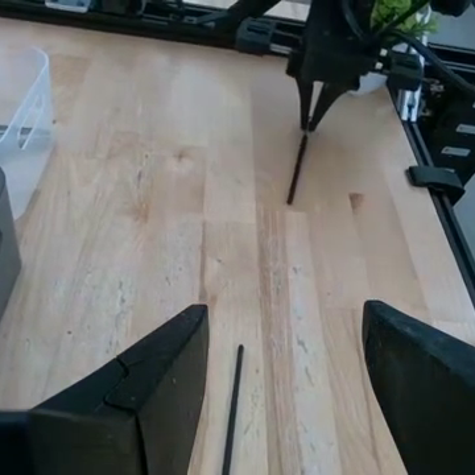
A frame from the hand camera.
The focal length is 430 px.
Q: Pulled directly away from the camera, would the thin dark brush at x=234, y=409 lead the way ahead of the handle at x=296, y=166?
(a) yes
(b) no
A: (b)
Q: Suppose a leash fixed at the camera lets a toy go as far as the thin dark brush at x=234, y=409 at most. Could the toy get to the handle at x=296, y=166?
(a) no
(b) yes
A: (a)
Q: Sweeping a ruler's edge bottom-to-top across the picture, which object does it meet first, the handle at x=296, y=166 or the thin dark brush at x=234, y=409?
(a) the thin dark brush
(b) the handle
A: (a)
